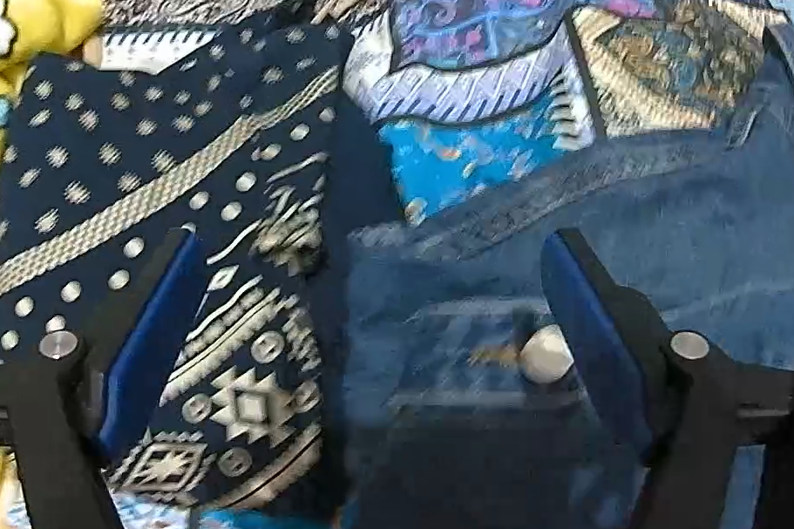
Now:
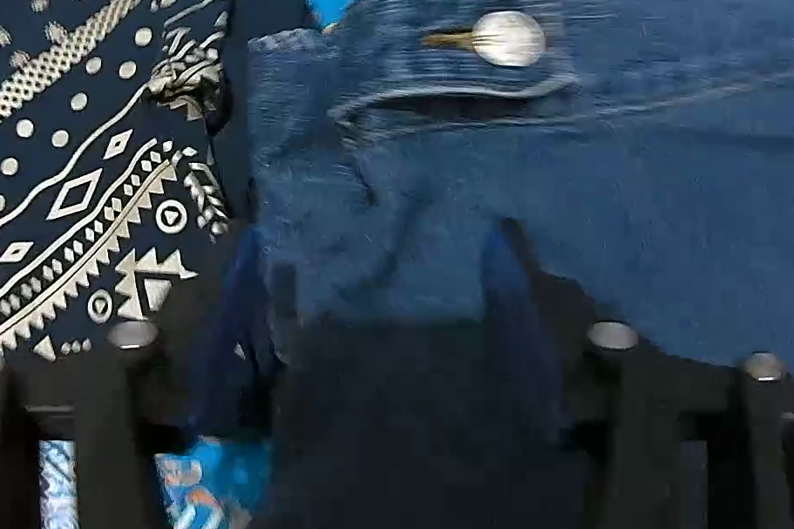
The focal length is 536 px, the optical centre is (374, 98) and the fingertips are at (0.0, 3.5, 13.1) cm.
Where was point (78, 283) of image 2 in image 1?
[177, 388]
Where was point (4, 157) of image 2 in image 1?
[114, 270]
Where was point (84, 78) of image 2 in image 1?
[189, 212]
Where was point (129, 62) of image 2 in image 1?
[233, 204]
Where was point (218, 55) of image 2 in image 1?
[317, 216]
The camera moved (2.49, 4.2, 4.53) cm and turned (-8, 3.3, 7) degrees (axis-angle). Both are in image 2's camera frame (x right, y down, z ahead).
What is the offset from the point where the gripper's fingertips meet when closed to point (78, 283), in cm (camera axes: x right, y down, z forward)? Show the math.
Same point in image 1: (177, 388)
Lens distortion: too large to triangulate
Estimated depth ≈ 16.9 cm
Right of the camera ≈ -11.0 cm
Down from the camera ≈ 6.9 cm
From the fingertips = (right, down, depth) − fingertips = (-11.0, 6.9, 16.9) − (0.0, 3.5, 13.1) = (-11.0, 3.4, 3.8) cm
Between the fingers? no
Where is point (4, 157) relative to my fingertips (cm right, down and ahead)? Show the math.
Same point in image 1: (114, 270)
Lens distortion: too large to triangulate
Estimated depth ≈ 18.3 cm
Right of the camera ≈ -15.3 cm
Down from the camera ≈ 2.5 cm
From the fingertips = (right, down, depth) − fingertips = (-15.3, 2.5, 18.3) − (0.0, 3.5, 13.1) = (-15.3, -1.0, 5.2) cm
Between the fingers? no
